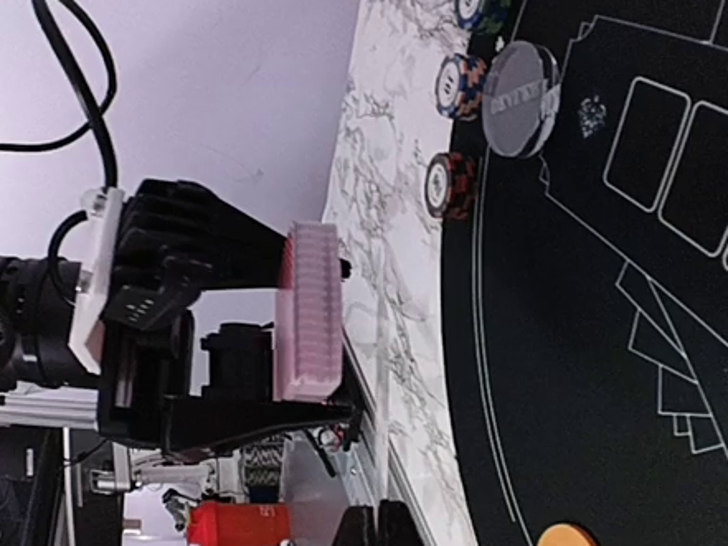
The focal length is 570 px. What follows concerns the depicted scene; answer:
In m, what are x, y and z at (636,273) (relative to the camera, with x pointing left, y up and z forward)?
(-0.103, -0.001, 0.199)

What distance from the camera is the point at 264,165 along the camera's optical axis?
72.7 centimetres

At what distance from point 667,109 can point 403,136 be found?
0.284 m

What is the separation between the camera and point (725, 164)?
0.516 ft

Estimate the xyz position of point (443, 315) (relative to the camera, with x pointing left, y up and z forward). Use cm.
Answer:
(-5.1, -2.8, 36.4)

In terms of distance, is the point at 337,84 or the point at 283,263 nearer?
the point at 283,263

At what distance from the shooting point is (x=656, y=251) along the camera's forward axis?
189mm

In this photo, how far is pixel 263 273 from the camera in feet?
0.764

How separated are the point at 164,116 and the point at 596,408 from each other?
2.026 feet

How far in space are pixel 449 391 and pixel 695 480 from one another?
19.4 centimetres

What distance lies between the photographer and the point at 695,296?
170 mm

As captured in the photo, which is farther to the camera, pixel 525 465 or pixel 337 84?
pixel 337 84

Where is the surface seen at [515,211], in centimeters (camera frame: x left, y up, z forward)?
(-7.8, 3.1, 28.5)

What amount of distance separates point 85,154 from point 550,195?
61.1 centimetres

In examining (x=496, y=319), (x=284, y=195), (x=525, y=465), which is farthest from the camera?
(x=284, y=195)

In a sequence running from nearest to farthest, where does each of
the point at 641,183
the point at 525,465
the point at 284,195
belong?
1. the point at 641,183
2. the point at 525,465
3. the point at 284,195

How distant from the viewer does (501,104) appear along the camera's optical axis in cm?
28.2

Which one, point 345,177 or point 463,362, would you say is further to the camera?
point 345,177

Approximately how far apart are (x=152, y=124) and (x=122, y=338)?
535 millimetres

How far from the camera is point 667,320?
0.183 meters

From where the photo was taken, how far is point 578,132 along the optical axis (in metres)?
0.234

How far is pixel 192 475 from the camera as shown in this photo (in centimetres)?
141.0

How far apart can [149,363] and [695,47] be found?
0.236 m
